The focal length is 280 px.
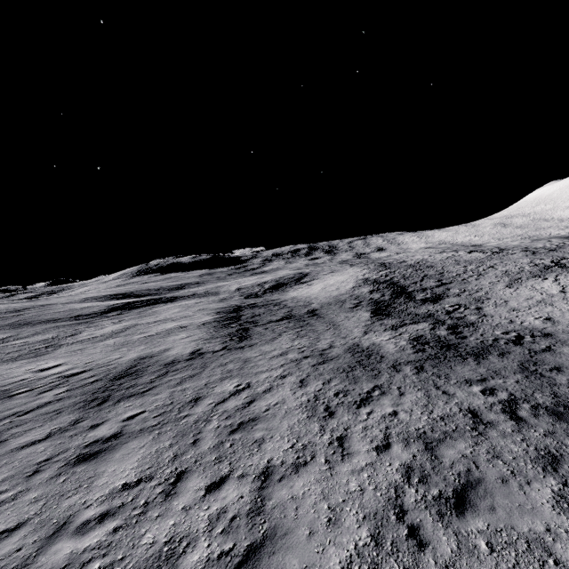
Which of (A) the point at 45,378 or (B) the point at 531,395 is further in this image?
(A) the point at 45,378

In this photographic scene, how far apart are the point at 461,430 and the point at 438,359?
5709mm

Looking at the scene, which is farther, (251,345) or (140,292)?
(140,292)

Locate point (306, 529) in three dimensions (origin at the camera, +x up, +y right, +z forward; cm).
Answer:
(-447, 40, 519)

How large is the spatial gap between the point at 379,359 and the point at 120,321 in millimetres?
26964

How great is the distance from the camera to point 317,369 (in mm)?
12719

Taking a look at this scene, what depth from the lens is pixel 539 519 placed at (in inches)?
197

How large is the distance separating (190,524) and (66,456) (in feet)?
16.8

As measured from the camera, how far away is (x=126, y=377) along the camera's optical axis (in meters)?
14.0

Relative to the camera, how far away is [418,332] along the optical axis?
58.5ft

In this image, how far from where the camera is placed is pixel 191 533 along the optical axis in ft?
17.4

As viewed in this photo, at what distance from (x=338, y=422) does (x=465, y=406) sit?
398 cm

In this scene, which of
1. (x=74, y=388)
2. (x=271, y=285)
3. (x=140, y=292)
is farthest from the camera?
(x=140, y=292)

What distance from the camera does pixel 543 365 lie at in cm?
1139

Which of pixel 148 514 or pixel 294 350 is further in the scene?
pixel 294 350

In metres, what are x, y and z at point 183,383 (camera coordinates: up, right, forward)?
(-4.39, -4.46, 12.59)

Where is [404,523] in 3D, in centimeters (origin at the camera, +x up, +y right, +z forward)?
(-431, 218, 514)

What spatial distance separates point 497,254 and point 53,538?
5768 cm

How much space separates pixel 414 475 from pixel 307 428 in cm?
303

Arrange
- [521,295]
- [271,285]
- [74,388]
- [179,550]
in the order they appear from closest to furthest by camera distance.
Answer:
[179,550] → [74,388] → [521,295] → [271,285]

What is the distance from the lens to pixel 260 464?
7.01 m

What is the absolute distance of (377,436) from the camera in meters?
7.70

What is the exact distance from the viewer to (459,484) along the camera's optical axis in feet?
19.3
